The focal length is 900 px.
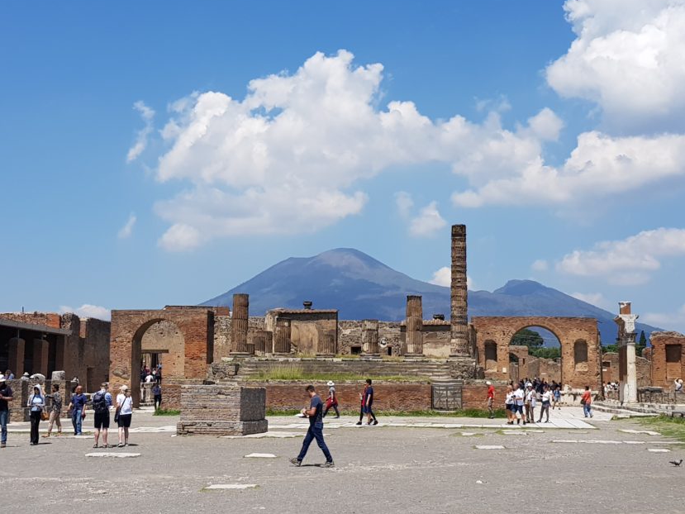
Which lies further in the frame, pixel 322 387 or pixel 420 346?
pixel 420 346

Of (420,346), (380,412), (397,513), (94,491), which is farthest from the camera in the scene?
(420,346)

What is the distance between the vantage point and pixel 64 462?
47.2ft

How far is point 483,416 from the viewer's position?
93.2ft

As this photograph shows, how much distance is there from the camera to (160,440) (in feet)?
61.5

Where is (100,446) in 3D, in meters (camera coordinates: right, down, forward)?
(-4.69, 3.67, 17.47)

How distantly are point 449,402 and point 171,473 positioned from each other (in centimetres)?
1780

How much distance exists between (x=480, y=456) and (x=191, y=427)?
7482mm

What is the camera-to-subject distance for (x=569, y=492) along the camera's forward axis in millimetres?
10261

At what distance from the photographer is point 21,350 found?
4035 cm

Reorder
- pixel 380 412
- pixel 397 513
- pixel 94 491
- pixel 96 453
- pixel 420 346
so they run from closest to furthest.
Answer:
pixel 397 513, pixel 94 491, pixel 96 453, pixel 380 412, pixel 420 346

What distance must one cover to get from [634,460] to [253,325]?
42.6 meters

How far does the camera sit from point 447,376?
113 ft

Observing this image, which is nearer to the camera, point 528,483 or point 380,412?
point 528,483

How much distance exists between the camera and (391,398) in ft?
96.0

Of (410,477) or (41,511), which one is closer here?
(41,511)

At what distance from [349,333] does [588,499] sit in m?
44.7

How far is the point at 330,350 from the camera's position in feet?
165

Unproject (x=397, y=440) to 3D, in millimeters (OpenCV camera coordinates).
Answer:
(1159, 3832, 18894)

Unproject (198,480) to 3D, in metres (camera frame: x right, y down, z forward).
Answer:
(-1.85, 2.88, 11.62)

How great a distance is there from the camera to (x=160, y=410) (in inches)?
1213

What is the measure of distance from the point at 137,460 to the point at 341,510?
6381 mm

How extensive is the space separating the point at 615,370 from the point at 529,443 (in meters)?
48.4
